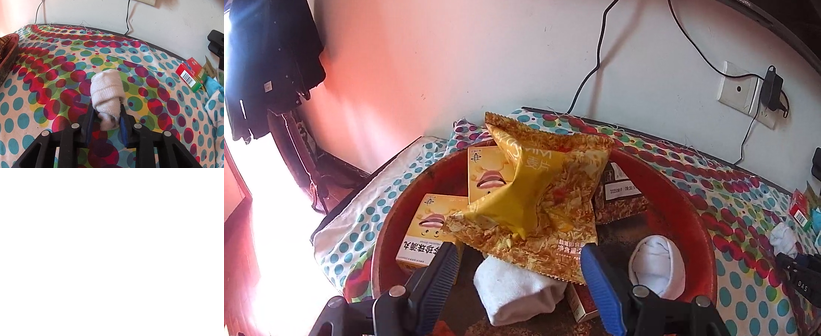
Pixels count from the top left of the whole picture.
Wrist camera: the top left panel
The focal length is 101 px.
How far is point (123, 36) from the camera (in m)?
0.280
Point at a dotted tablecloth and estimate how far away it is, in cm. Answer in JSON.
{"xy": [41, 97], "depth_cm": 12.9}
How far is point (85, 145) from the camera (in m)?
0.063
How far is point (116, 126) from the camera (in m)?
0.108
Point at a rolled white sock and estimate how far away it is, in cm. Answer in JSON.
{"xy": [106, 88], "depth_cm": 10.6}
